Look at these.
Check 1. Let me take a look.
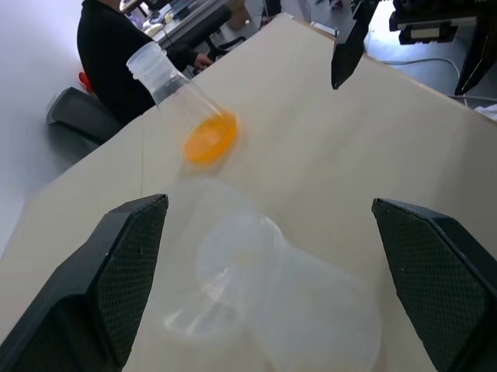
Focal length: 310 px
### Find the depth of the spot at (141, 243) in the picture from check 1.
3.0 inches

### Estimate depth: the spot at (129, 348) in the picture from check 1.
2.8 inches

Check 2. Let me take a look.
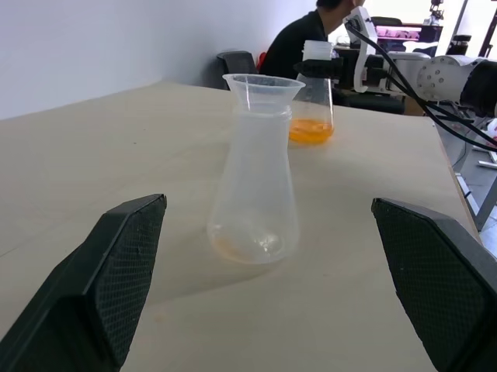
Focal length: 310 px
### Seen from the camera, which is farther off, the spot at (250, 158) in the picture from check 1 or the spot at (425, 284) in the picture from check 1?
The spot at (250, 158) in the picture from check 1

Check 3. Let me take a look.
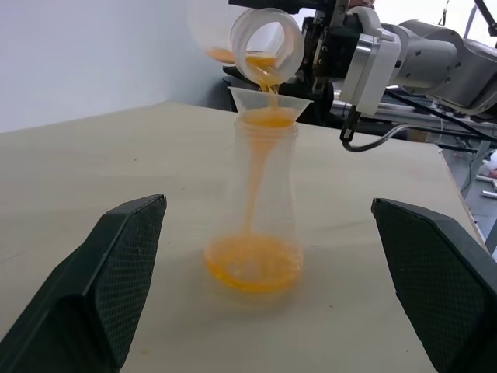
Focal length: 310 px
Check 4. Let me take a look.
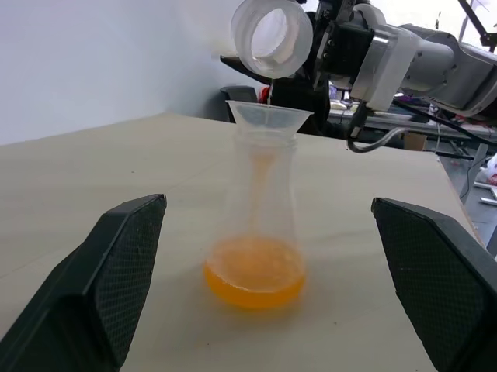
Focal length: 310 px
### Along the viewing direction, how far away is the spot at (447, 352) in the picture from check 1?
2.6 inches

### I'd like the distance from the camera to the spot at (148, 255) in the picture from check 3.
3.3 inches

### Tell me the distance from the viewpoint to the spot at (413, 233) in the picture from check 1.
3.1 inches

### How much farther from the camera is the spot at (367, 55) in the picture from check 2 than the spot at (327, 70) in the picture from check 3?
6.6 inches

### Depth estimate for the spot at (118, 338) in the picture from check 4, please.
2.6 inches

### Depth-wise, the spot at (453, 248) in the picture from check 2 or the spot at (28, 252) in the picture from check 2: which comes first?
The spot at (453, 248) in the picture from check 2

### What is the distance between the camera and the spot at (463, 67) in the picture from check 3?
11.0 inches

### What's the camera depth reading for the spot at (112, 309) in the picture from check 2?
2.5 inches

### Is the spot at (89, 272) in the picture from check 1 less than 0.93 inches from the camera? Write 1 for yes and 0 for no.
0

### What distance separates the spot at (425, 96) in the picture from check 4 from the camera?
11.4 inches

